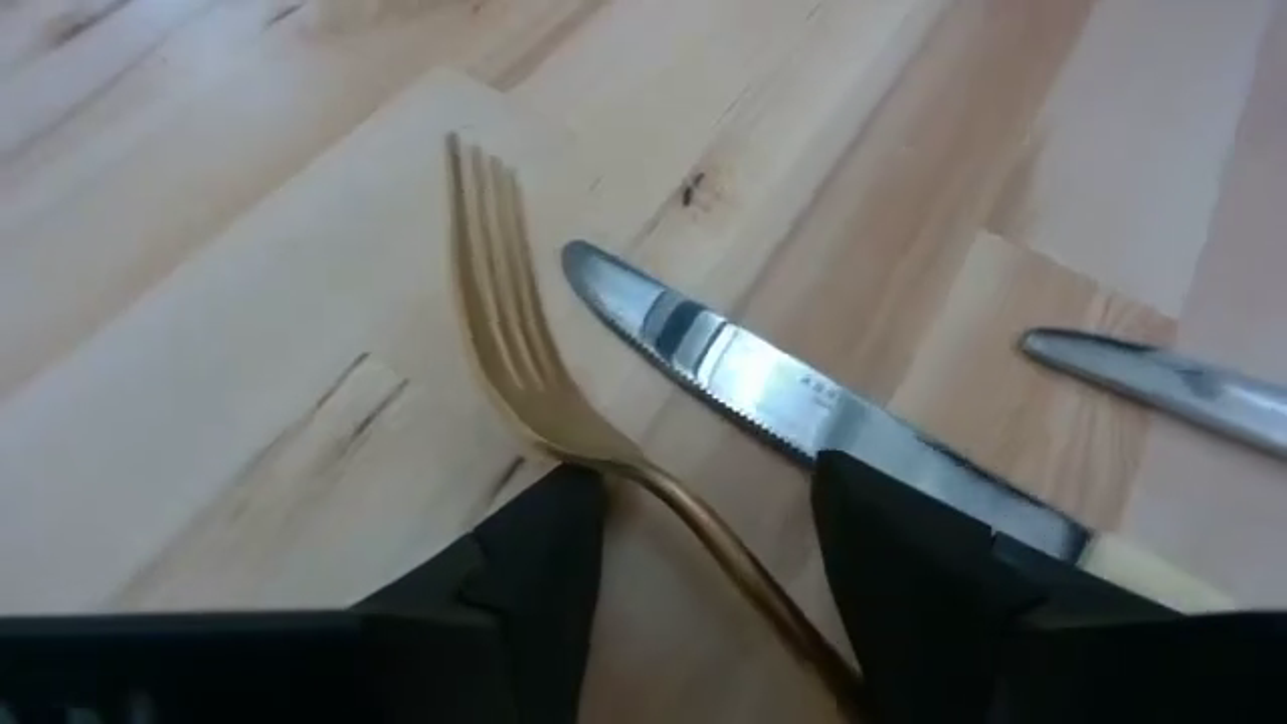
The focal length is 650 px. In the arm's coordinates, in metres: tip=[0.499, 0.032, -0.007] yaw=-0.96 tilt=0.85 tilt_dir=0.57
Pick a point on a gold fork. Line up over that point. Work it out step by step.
Gold fork: pixel (527, 383)
Where the gripper would land: (709, 482)
Error right in the image ≈ -0.030 m
Error up in the image ≈ 0.011 m
Image right, in the arm's axes = (cos(yaw), sin(yaw)) = (cos(-0.96), sin(-0.96)) = (0.574, -0.819)
Image up, in the arm's axes = (-sin(yaw), cos(yaw)) = (0.819, 0.574)
Move = error right · image right + error up · image up = -0.030 · (0.574, -0.819) + 0.011 · (0.819, 0.574) = (-0.008, 0.031) m
Target = tip + move = (0.499, 0.032) + (-0.008, 0.031) = (0.491, 0.063) m
Length of the move = √((-0.008)² + 0.031²) = 0.032 m
Lined up before the move (within 0.02 m)? 0.032 ≥ 0.02, so no
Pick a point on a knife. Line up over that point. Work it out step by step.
Knife: pixel (775, 393)
Where the gripper would land: (709, 482)
Error right in the image ≈ 0.009 m
Error up in the image ≈ 0.010 m
Image right, in the arm's axes = (cos(yaw), sin(yaw)) = (cos(-0.96), sin(-0.96)) = (0.574, -0.819)
Image up, in the arm's axes = (-sin(yaw), cos(yaw)) = (0.819, 0.574)
Move = error right · image right + error up · image up = 0.009 · (0.574, -0.819) + 0.010 · (0.819, 0.574) = (0.013, -0.002) m
Target = tip + move = (0.499, 0.032) + (0.013, -0.002) = (0.512, 0.030) m
Length of the move = √(0.013² + (-0.002)²) = 0.013 m
Lined up before the move (within 0.02 m)? 0.013 < 0.02, so yes
